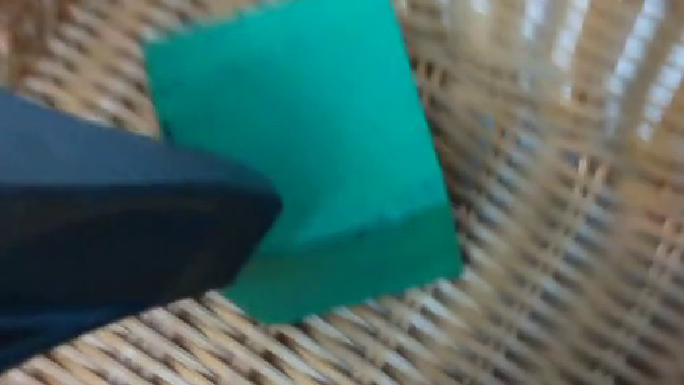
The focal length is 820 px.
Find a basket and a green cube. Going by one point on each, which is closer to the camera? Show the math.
Basket: pixel (644, 120), depth ≈ 18.8 cm
Green cube: pixel (294, 89), depth ≈ 15.5 cm
Compare the depths: 15.5 < 18.8
Closer: green cube
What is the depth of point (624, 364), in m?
0.191
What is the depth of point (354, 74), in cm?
15.5
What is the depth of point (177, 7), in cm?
22.0
